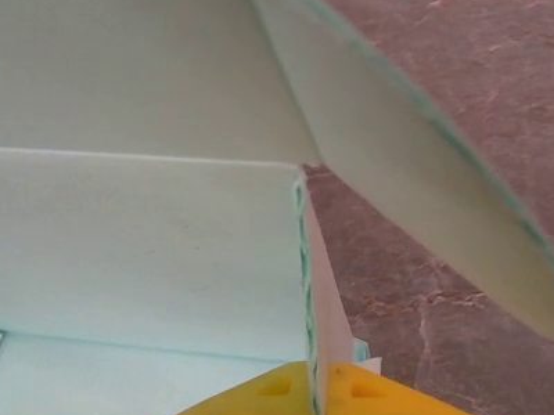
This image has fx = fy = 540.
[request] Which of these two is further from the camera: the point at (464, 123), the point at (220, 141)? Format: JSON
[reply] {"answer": "point at (464, 123)"}
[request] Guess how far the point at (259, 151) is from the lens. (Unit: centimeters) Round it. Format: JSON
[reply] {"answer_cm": 8}
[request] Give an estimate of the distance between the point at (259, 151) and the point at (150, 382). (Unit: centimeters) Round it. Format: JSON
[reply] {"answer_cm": 13}
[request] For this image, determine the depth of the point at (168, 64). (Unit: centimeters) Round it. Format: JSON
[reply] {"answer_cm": 7}
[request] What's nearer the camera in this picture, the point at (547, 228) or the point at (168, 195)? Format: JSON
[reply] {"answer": "point at (168, 195)"}
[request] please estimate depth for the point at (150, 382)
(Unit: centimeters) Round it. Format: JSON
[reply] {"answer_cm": 19}
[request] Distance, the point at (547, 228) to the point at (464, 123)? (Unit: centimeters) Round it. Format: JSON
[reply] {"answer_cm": 6}
